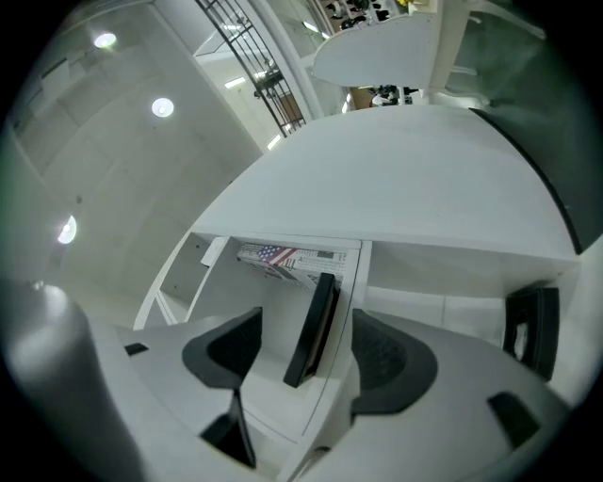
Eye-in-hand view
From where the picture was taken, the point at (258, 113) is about 3.5 metres away.
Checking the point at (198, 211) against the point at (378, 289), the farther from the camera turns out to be the point at (198, 211).
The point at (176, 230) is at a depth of 3.1 metres.
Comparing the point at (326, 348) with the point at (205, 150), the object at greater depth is the point at (205, 150).
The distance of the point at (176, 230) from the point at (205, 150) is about 2.4 metres.
